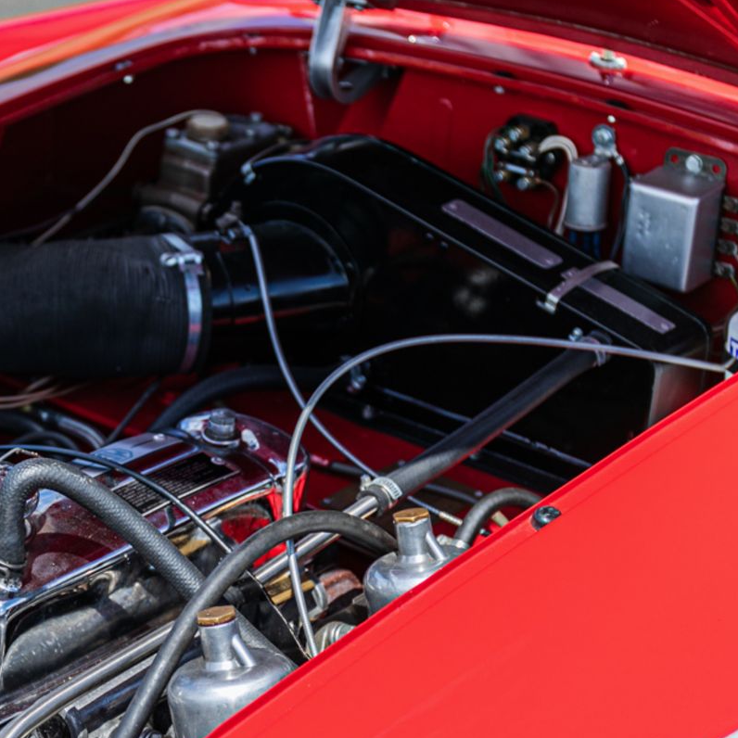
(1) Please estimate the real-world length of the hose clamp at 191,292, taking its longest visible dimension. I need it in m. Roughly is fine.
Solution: 0.1 m
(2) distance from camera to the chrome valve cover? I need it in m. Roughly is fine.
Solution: 1.6 m
